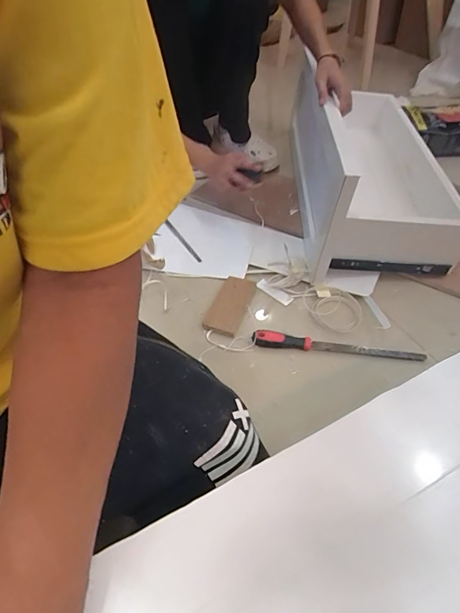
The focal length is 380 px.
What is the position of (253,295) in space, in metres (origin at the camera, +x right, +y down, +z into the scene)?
(0.048, -0.023, 0.782)

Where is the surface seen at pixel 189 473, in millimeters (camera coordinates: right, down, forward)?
(-43, 178, 409)

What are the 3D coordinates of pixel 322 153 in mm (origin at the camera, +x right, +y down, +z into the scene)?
(186, -309, 773)

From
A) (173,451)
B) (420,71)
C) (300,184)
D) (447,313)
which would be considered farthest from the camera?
(420,71)

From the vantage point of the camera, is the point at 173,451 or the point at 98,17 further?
the point at 173,451

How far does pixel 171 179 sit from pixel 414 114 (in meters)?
1.138

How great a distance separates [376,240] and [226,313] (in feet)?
1.056

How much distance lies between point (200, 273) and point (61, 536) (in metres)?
0.672

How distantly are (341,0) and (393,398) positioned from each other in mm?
2304

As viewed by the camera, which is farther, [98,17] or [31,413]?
[31,413]

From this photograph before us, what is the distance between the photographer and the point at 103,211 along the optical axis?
0.215 metres

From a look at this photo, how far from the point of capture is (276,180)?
1096mm

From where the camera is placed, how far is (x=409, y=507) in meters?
0.338

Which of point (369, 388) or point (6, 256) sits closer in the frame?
point (6, 256)

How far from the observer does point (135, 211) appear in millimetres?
236

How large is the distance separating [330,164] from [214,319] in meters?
0.361

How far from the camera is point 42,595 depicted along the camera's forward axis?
21.1cm

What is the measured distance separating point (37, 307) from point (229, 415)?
0.880 feet

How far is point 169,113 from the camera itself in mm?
268

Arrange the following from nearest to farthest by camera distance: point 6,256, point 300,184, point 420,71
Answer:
point 6,256 → point 300,184 → point 420,71

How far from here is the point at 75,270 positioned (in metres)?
0.227

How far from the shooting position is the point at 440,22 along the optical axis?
4.567ft

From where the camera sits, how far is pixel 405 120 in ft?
3.474
